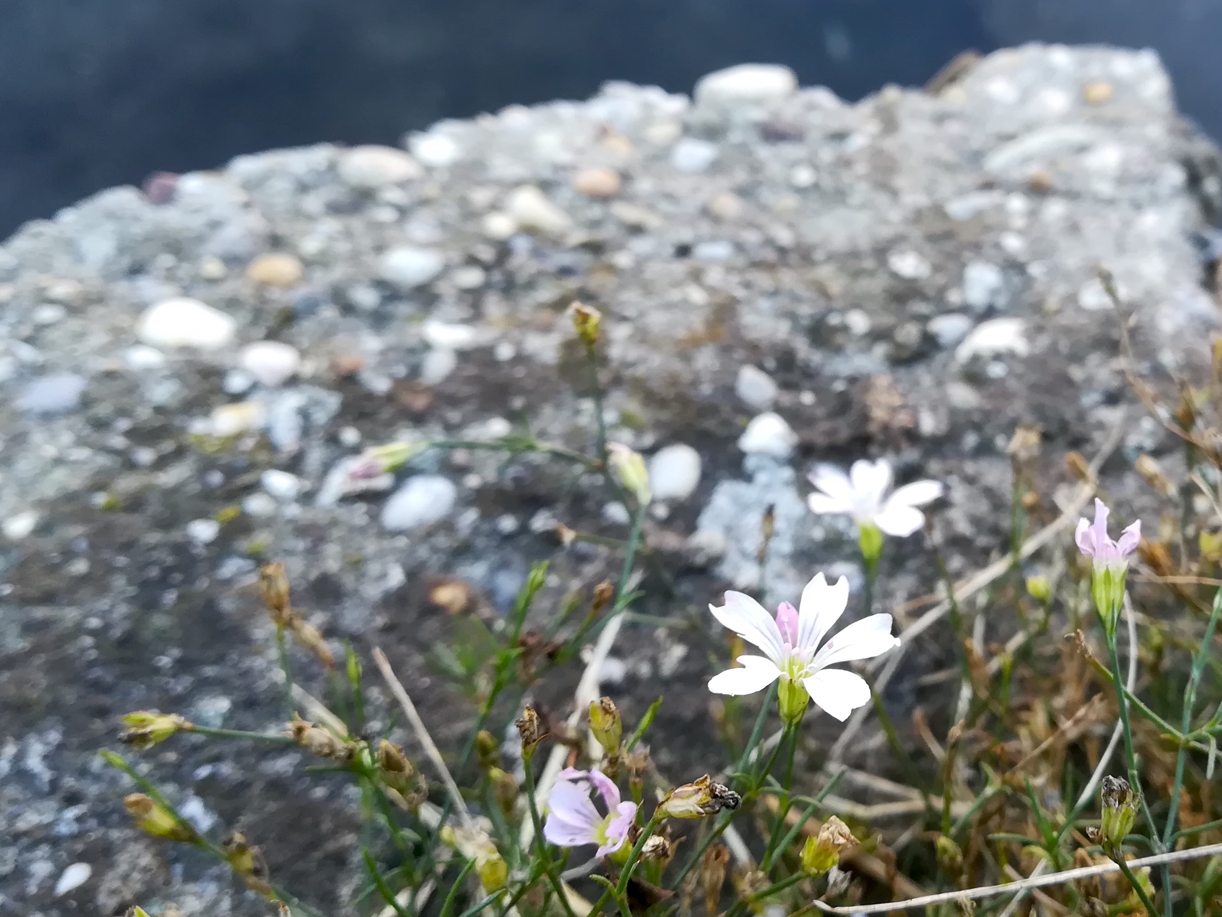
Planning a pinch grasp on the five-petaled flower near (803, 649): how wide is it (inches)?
0.6 in

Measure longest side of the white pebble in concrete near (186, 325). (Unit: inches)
0.5 in

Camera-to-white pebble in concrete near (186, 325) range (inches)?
7.1 in

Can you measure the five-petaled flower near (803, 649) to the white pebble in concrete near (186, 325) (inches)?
4.5 in

